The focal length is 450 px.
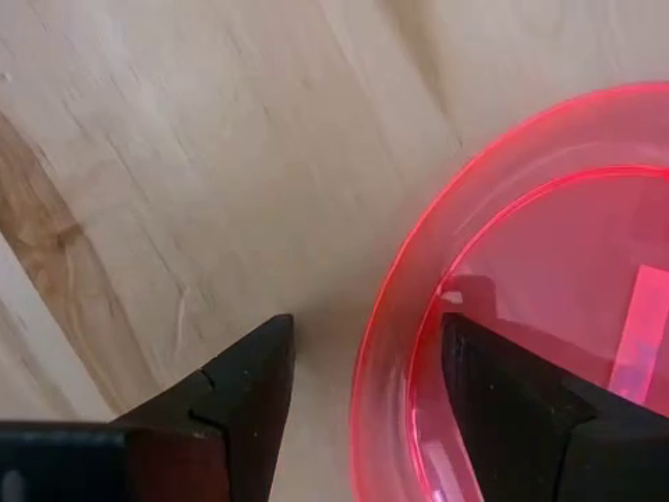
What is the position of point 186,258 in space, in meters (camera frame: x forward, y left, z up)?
(0.101, 0.033, -0.002)

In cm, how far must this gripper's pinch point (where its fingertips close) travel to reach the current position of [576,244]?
5.5

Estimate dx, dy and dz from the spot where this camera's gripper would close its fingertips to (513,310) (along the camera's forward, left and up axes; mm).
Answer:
(2, -35, 5)

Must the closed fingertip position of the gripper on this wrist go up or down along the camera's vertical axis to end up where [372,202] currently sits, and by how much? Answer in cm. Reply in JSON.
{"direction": "up", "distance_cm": 3.1}

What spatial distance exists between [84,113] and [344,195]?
60 millimetres

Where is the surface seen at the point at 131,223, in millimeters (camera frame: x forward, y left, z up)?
(99, 45, 6)

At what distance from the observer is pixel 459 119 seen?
0.356ft

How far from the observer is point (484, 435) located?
0.08 metres

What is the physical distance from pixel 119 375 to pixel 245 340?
3.7cm

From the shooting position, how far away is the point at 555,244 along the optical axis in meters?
0.11

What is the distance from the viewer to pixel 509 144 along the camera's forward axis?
0.357 feet

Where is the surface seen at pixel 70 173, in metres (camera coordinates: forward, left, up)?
(0.097, 0.057, 0.017)

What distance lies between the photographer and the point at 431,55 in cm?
10.7

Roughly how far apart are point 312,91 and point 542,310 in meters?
0.08

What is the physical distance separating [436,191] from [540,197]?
26mm

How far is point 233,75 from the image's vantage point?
0.330ft

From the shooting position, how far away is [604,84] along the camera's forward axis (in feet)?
0.37

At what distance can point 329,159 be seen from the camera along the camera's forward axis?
0.10 meters

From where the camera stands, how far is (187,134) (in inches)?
3.93

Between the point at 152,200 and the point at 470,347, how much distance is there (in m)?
0.07

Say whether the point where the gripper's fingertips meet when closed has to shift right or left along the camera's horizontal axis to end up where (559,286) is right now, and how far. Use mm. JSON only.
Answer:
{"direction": "right", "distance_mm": 46}

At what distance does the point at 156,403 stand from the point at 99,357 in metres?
0.05
